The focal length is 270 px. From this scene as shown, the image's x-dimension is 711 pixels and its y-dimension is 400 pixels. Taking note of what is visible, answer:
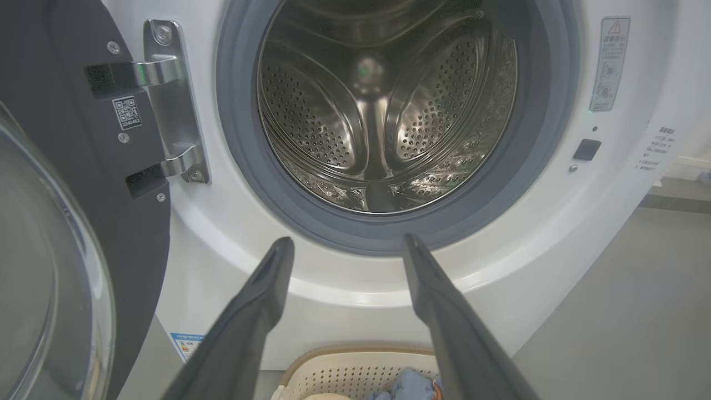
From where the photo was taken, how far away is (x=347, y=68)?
51.5 centimetres

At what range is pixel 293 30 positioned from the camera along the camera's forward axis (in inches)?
17.68

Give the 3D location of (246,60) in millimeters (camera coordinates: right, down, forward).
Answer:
(-82, -101, 211)

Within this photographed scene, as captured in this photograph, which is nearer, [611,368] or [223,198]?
[223,198]

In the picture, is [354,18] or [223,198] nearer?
[223,198]

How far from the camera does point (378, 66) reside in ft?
1.70

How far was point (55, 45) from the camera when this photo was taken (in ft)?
0.42

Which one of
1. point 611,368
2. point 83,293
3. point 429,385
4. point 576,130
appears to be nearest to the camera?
point 83,293

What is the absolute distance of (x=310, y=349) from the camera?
0.42m

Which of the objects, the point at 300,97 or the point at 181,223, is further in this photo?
the point at 300,97

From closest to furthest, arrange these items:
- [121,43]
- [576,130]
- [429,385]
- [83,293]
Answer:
[83,293]
[121,43]
[576,130]
[429,385]

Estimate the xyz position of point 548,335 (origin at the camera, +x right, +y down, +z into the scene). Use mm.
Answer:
(426, 314, 585)

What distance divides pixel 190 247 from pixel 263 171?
12.0 centimetres

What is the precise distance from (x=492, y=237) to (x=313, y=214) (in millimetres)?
218

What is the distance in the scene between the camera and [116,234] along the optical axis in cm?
18.6

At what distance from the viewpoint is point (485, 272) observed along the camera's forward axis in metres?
0.35

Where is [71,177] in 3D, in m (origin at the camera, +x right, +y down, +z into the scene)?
(-0.157, -0.008, 0.147)

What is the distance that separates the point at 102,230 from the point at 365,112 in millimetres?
474

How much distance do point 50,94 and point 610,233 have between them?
1.643ft

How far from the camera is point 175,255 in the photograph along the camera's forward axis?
29.8 cm

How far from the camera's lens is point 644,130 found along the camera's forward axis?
0.24 metres

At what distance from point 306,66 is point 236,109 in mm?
314

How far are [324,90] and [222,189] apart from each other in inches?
13.11
